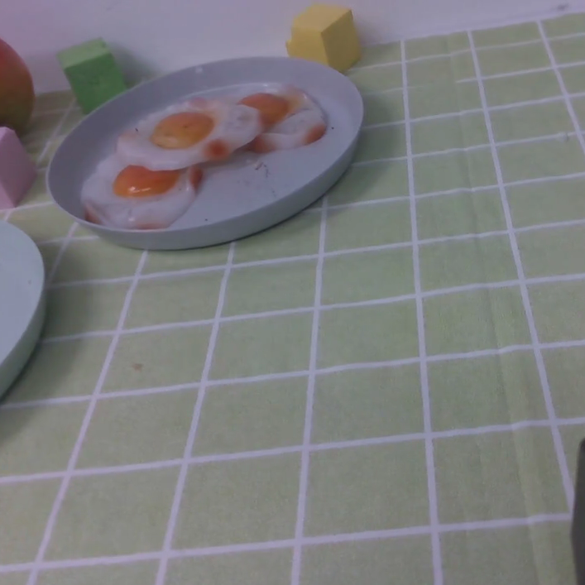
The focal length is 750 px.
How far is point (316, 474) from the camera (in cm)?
28.4
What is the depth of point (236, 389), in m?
0.322
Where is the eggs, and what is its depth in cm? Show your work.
Location: (182, 131)
Opposite edges: (116, 147), (259, 119)
Apparent size = √((259 - 116)² + (147 - 119)²) = 146 px
True size ≈ 8.6 cm
Depth = focal length × true size / apparent size = 750 × 8.6 / 146 = 44.2 cm
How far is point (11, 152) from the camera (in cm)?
45.6
